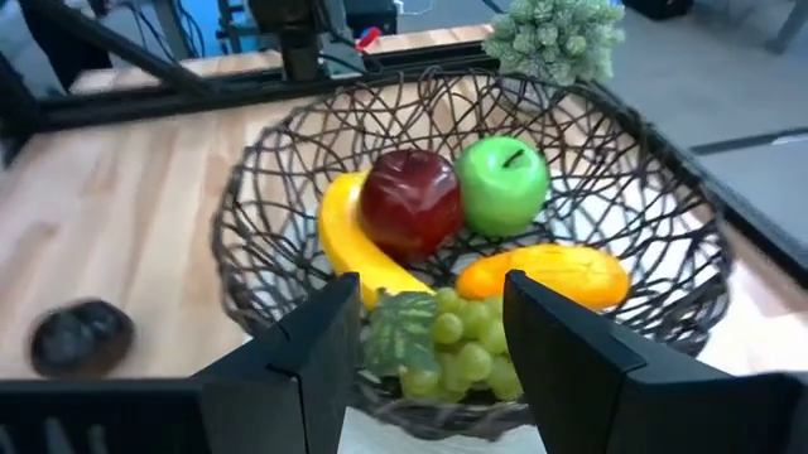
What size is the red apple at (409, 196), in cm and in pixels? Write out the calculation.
True size: about 8.0 cm
Edge pixels: (404, 148), (416, 260)
Size in the image = sqrt((416 - 404)^2 + (260 - 148)^2) = 113 px
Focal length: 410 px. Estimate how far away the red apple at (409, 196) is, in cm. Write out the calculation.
Depth = focal length * true size / size in the image = 410 * 8.0 / 113 = 29.0 cm
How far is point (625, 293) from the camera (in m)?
0.268
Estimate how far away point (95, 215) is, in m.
0.420
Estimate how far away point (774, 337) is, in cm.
29.2
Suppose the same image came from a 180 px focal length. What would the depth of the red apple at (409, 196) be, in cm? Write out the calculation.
Depth = focal length * true size / size in the image = 180 * 8.0 / 113 = 12.7 cm
